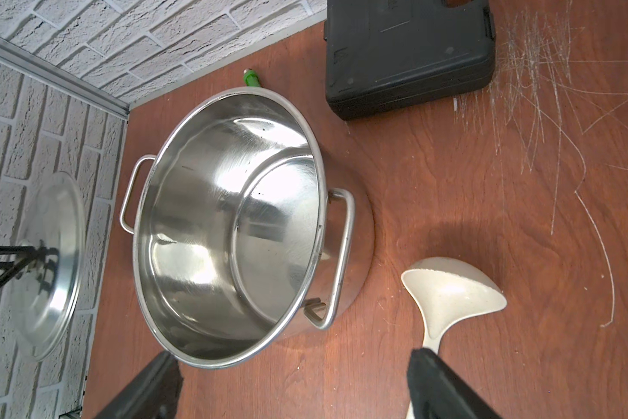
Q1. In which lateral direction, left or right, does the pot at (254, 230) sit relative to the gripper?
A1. left

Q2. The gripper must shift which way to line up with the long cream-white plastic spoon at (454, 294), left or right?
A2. right

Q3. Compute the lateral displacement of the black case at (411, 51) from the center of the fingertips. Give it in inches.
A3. right 5.0

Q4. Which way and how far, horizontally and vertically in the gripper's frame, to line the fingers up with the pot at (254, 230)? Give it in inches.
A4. left 2.8, down 6.1

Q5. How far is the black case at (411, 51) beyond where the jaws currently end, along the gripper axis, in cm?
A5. 30.3

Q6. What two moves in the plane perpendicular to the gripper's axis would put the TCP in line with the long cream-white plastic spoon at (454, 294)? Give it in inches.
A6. right 6.0, down 4.4

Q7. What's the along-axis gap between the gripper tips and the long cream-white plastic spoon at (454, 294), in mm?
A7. 155

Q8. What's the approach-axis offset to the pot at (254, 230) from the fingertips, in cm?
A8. 33.5

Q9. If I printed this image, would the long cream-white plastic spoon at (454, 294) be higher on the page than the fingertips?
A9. yes

